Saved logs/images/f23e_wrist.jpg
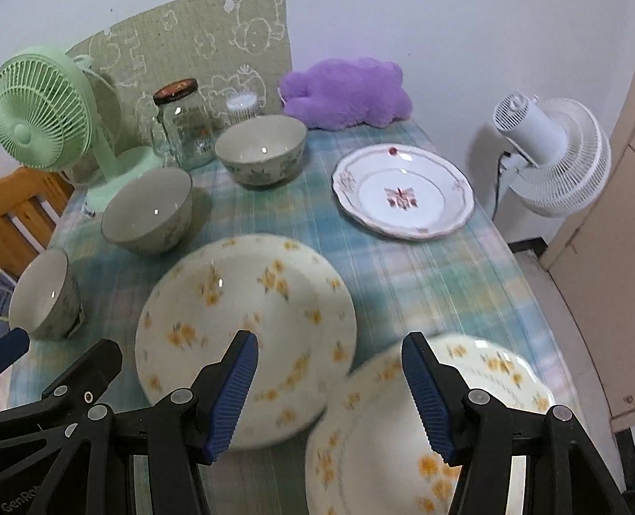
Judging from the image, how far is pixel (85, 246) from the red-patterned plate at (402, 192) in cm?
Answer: 47.9 centimetres or so.
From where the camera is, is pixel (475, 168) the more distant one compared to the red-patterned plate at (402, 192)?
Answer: Yes.
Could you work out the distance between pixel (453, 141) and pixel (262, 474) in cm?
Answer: They're about 75.2 centimetres apart.
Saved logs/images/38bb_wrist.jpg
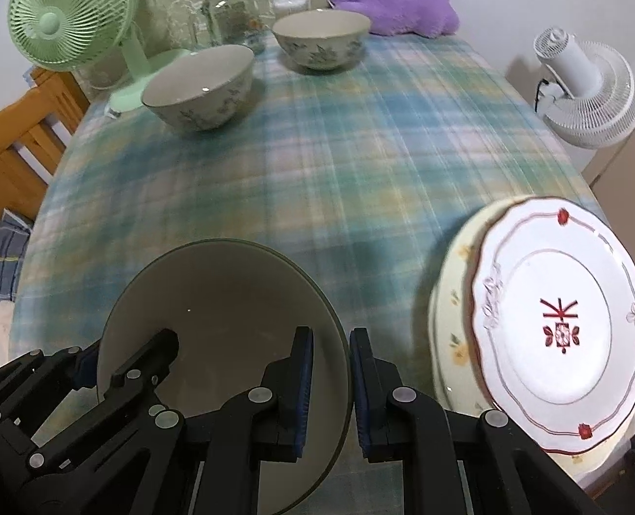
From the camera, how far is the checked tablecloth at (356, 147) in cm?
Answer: About 26.9 centimetres.
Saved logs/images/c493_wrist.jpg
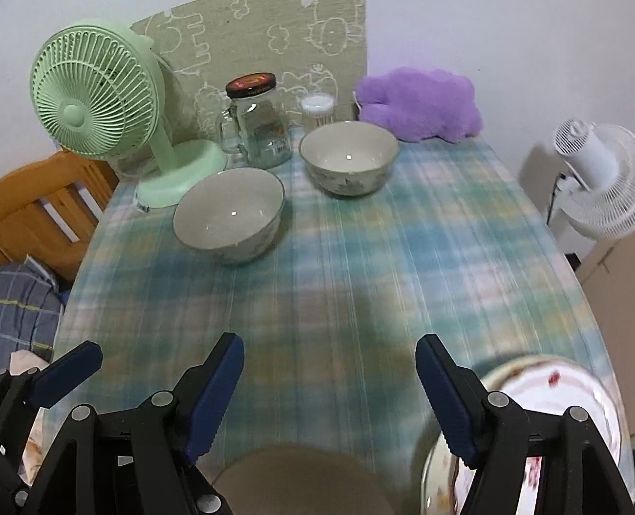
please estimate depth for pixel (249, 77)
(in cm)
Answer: The camera is 36.8 centimetres from pixel (249, 77).
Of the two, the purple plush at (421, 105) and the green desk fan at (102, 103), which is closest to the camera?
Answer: The closer one is the green desk fan.
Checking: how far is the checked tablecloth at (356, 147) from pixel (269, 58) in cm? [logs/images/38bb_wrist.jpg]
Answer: I'd say 24.3 centimetres.
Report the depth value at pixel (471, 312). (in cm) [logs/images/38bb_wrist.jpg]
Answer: It's about 14.5 centimetres away.
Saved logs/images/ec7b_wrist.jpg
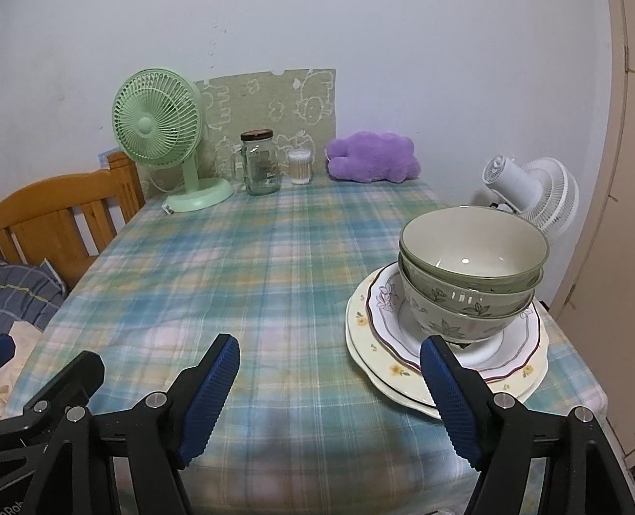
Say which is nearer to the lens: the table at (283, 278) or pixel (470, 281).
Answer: Going with pixel (470, 281).
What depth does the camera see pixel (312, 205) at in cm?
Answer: Roughly 59.9 centimetres from the viewpoint.
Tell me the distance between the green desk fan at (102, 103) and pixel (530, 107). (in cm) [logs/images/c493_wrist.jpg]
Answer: 77.7 centimetres
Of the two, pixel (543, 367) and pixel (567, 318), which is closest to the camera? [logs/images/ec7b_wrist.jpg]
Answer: It's pixel (543, 367).
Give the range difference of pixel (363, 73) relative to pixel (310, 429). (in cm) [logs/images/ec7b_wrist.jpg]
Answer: by 41.9 centimetres
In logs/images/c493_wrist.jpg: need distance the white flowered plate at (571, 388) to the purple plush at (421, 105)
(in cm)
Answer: I get 43.8 centimetres.
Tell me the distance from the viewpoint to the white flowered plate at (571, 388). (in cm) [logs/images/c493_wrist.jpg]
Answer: The depth is 17.0 centimetres.
